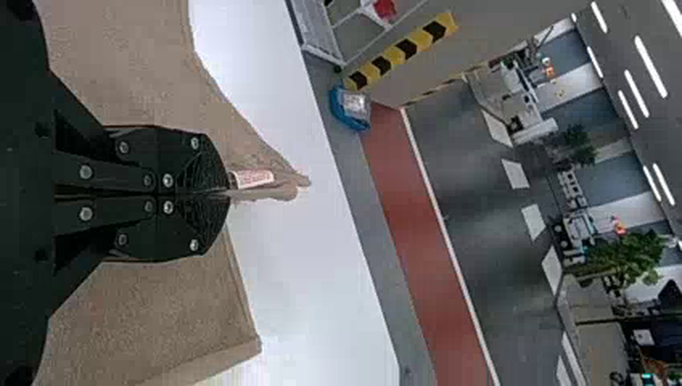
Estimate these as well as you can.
Input: From this vantage point, how far off is point [444, 74] in m? No need to be exact. Format: JSON
Output: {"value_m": 2.6}
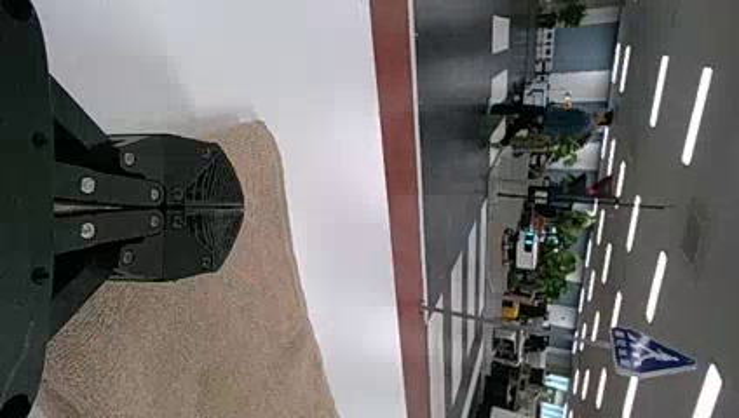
Input: From this vantage point, how far off is point [363, 47] in m? No need to be exact. Format: JSON
Output: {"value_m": 0.4}
